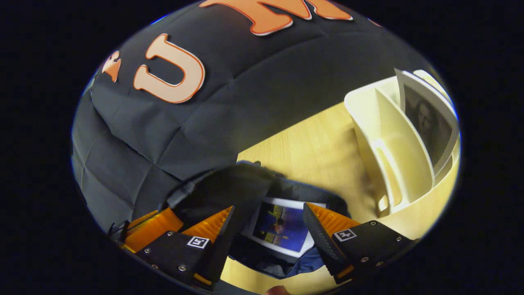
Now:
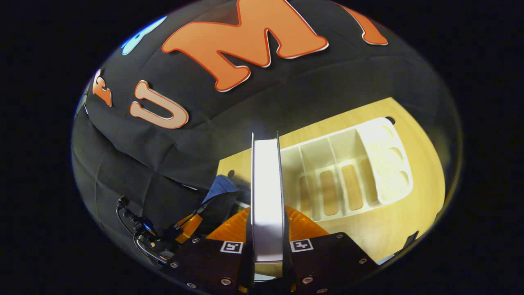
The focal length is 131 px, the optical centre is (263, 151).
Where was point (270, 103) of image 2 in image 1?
[313, 59]
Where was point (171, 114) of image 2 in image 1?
[182, 76]
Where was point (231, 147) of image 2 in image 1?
[256, 130]
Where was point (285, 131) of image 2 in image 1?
[326, 105]
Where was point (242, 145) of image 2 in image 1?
[270, 127]
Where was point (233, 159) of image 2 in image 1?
[256, 149]
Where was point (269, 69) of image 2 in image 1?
[311, 22]
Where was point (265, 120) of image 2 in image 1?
[304, 85]
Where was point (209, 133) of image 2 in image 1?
[229, 104]
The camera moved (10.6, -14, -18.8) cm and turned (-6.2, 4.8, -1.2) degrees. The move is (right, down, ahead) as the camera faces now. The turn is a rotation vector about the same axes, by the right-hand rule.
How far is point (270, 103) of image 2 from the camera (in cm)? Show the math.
Same point in image 1: (313, 59)
Lens distortion: too large to triangulate
Estimated depth ≈ 44.5 cm
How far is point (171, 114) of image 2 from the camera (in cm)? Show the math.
Same point in image 1: (182, 76)
Lens distortion: too large to triangulate
Estimated depth ≈ 43.2 cm
